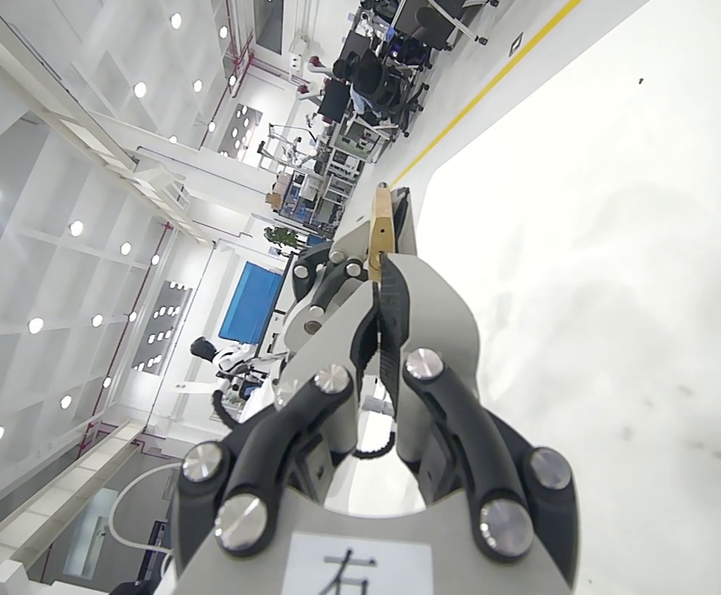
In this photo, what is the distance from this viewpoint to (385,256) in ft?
0.413

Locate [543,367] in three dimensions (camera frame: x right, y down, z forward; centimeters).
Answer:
(13.8, 5.2, 27.2)

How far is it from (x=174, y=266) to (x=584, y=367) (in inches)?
259.00

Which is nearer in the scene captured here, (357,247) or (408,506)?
(357,247)

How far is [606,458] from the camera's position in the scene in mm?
206

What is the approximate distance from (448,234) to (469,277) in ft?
0.363

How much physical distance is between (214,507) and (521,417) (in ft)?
0.882

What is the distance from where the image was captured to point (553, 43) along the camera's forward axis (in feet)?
5.594

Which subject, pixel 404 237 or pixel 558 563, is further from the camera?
pixel 404 237

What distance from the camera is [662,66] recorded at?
235mm

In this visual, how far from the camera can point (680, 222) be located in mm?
199

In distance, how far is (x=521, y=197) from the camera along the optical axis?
0.362 metres

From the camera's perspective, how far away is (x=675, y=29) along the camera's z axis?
22.8 cm

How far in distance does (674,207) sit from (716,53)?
0.331 feet

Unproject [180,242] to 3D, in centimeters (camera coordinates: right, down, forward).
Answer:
(-305.9, -94.4, 600.2)

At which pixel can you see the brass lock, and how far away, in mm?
(381,231), 168 mm

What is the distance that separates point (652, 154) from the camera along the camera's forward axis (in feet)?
0.748

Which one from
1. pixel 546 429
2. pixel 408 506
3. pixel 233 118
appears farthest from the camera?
pixel 233 118
